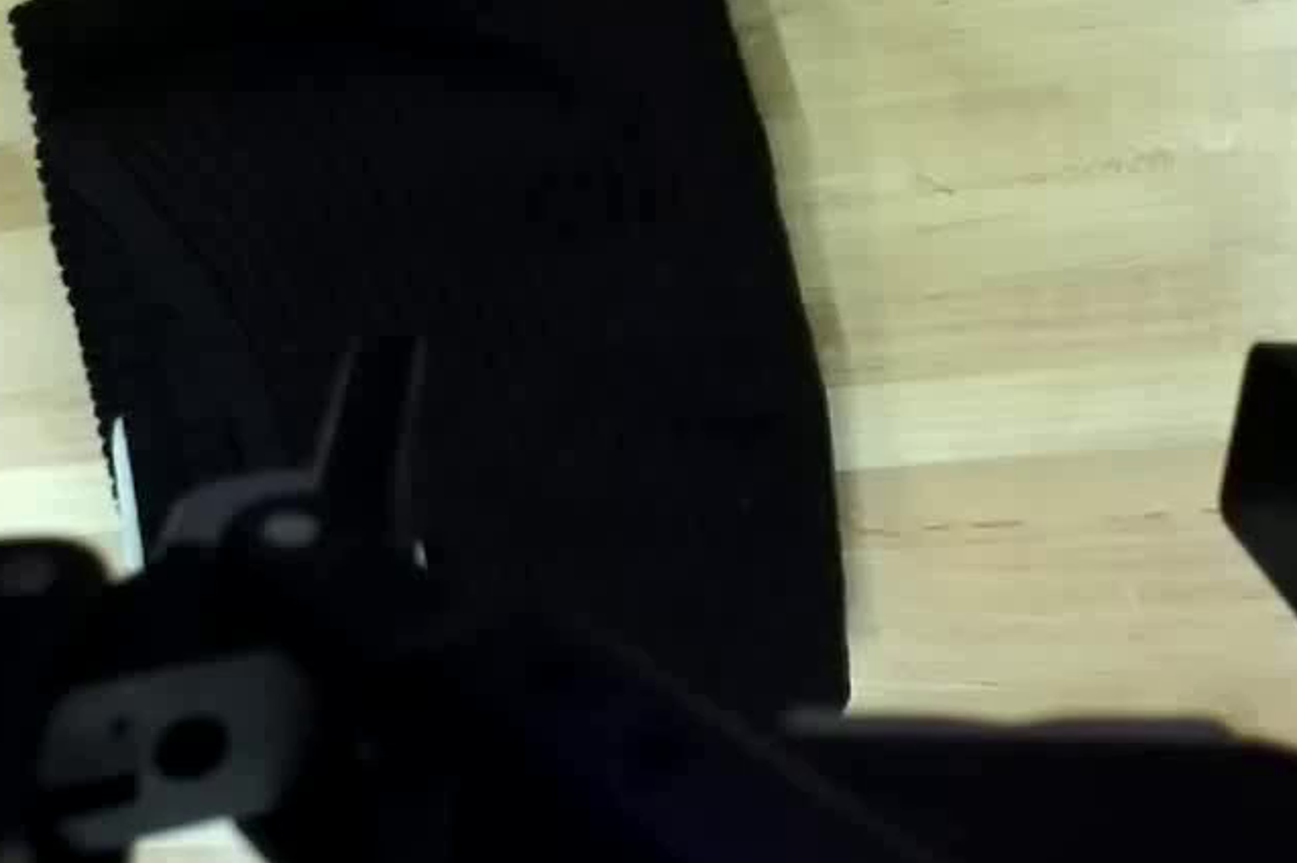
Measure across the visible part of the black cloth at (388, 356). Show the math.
Actual size ≈ 19.3 cm
Edges: (94, 396), (798, 301)
Apparent size = √((798 - 94)² + (396 - 301)²) = 710 px
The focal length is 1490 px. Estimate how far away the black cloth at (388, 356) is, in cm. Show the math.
Distance = focal length · actual size / apparent size = 1490 · 19.3 / 710 = 40.5 cm
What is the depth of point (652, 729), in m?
0.09
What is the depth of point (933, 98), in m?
0.37
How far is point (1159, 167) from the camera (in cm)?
36.7
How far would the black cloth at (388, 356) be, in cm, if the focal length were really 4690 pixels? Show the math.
Distance = focal length · actual size / apparent size = 4690 · 19.3 / 710 = 127.5 cm
